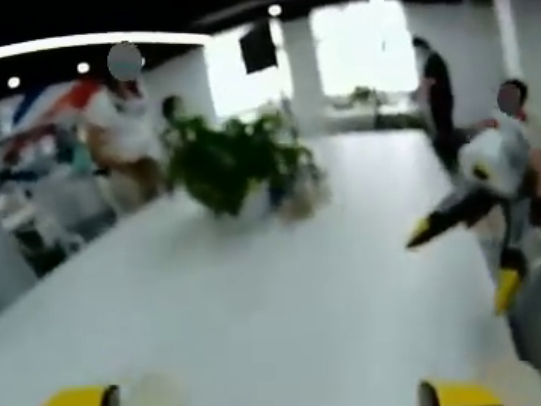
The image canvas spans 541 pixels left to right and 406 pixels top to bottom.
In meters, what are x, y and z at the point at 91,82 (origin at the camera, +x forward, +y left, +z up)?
(4.850, 3.148, 2.286)

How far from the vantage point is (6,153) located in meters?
3.583

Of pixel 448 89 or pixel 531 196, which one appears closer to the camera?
pixel 531 196

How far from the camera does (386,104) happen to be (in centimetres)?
334.9

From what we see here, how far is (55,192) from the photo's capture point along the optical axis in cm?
218.0

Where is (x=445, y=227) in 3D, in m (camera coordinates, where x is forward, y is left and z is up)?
(0.366, -0.222, -0.024)

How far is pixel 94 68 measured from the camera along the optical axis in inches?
192.27

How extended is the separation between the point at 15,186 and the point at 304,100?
15.551ft

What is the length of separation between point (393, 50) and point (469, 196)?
16.577ft

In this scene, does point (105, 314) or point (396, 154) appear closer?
point (105, 314)

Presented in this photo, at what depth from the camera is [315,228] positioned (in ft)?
2.545

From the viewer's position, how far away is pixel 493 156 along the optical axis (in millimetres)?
270

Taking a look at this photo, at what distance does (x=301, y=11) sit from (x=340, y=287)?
537.3cm

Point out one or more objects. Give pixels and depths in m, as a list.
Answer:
- white table (302, 316): 0.481 m
- potted green plant (231, 162): 0.742 m

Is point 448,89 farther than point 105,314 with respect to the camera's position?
Yes

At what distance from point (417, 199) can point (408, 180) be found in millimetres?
186

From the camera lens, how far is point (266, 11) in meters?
4.751

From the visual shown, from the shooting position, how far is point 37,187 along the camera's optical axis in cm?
204.5
